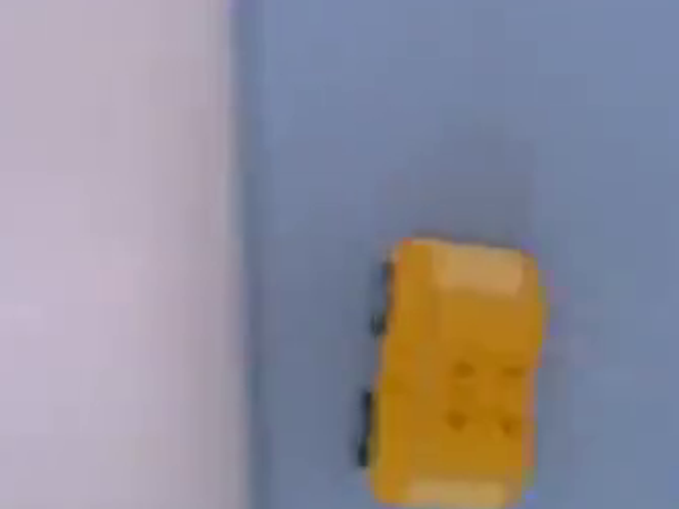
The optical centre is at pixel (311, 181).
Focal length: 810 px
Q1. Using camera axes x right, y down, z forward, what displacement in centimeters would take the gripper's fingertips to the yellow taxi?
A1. (4.7, 3.1, 16.9)

